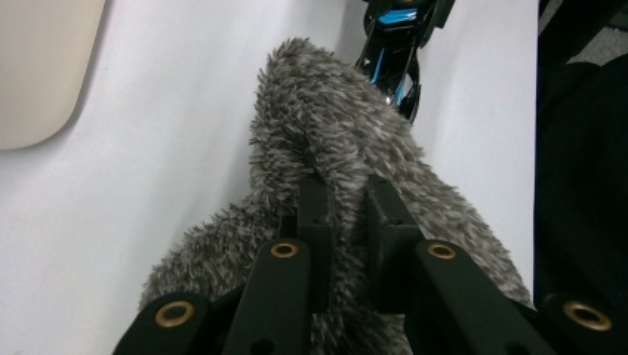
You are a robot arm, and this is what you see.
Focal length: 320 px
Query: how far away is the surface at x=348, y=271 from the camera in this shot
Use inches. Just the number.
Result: 3.4
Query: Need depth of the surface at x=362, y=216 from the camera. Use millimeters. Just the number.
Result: 92
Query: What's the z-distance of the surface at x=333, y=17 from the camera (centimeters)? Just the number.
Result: 22.0
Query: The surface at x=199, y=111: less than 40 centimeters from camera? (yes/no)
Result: Yes.
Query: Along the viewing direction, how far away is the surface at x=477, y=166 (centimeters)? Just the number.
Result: 19.6
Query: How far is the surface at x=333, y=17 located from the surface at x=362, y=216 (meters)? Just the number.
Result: 0.176
